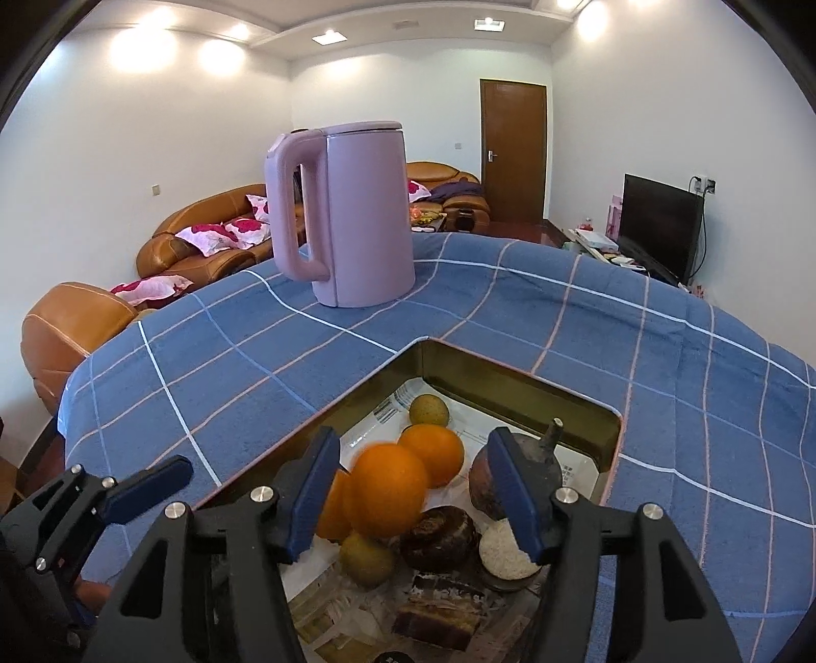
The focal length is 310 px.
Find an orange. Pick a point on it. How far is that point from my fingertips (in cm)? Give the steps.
Where the fingertips would meet: at (414, 437), depth ≈ 12.9 cm
Orange: at (440, 450), depth ≈ 16.0 cm
Forward = object depth − fingertip depth = 16.0 − 12.9 = 3.1 cm
Right of the fingertips ≈ 1.4 cm
Down from the fingertips ≈ 1.6 cm
Total distance = √(forward² + right² + down²) = √(3.1² + 1.4² + 1.6²) = 3.8 cm
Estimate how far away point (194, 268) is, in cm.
156.7
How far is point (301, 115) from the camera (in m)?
3.260
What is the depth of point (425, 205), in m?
2.913
